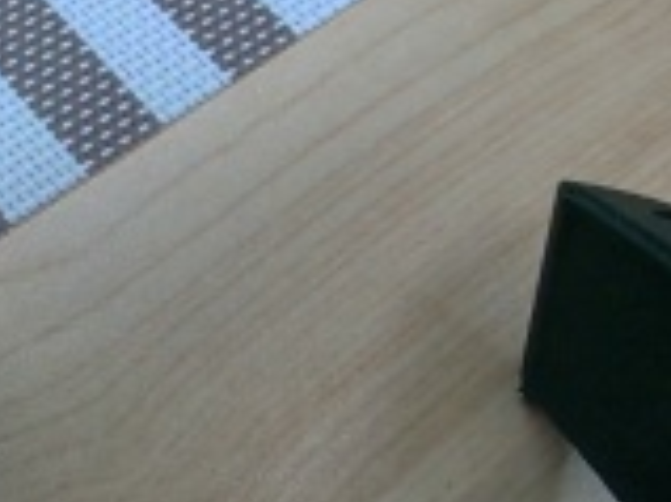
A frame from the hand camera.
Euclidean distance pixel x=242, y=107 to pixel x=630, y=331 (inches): 2.1
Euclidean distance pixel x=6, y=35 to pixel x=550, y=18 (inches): 2.8
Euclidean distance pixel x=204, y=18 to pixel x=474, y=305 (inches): 2.0
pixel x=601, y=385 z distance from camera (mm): 89
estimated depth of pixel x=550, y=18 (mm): 132
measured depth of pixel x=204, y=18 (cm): 11.9
